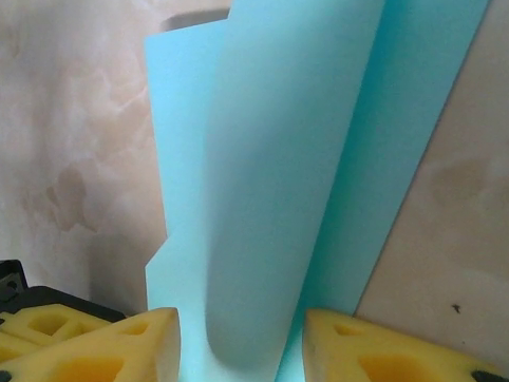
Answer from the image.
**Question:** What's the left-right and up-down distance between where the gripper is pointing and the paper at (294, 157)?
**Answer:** 0.9 centimeters to the right, then 4.2 centimeters up

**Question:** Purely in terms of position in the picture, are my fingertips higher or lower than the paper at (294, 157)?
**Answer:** lower

